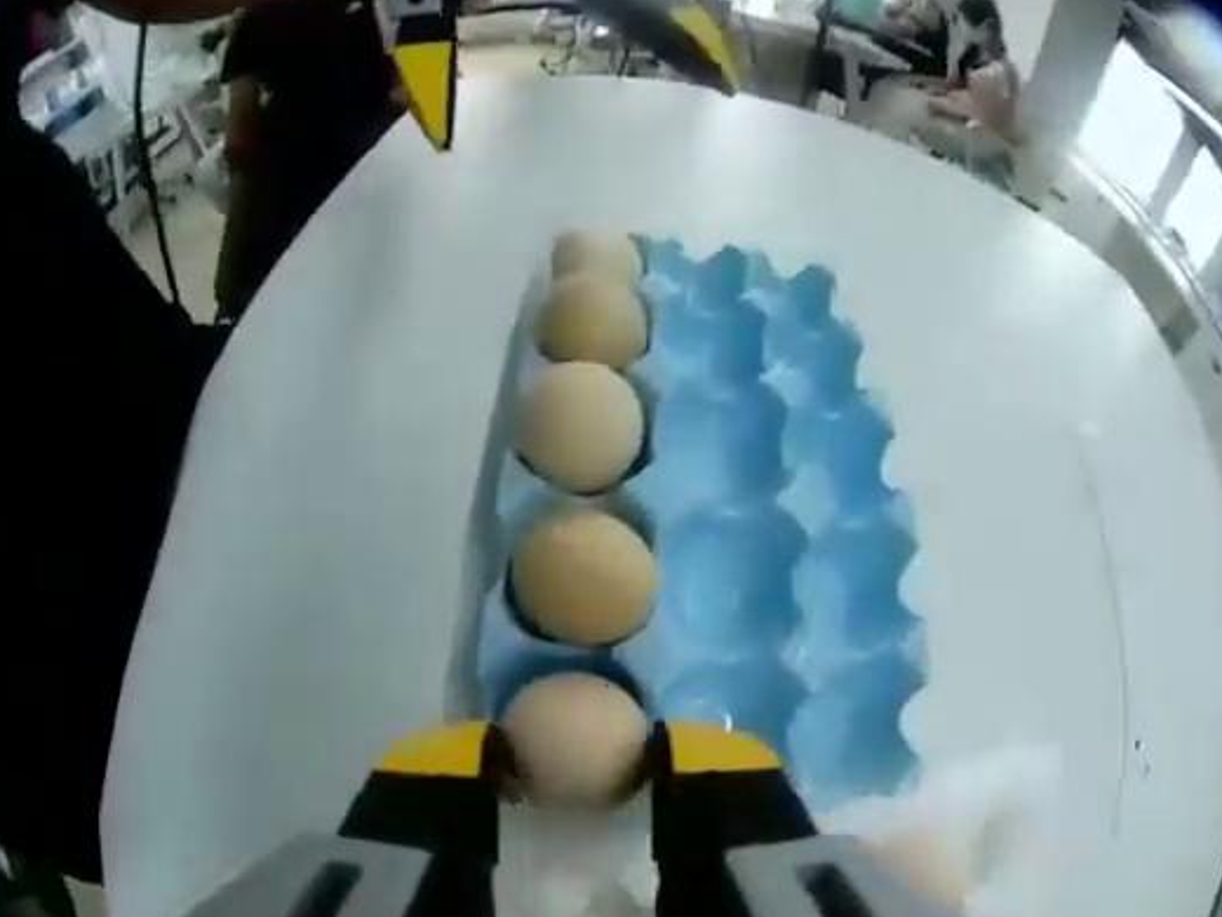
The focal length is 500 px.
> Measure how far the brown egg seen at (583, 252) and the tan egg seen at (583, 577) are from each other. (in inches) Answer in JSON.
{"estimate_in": 5.4}
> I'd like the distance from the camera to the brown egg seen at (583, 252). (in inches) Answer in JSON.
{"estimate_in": 7.4}
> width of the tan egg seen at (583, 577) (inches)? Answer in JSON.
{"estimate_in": 1.6}
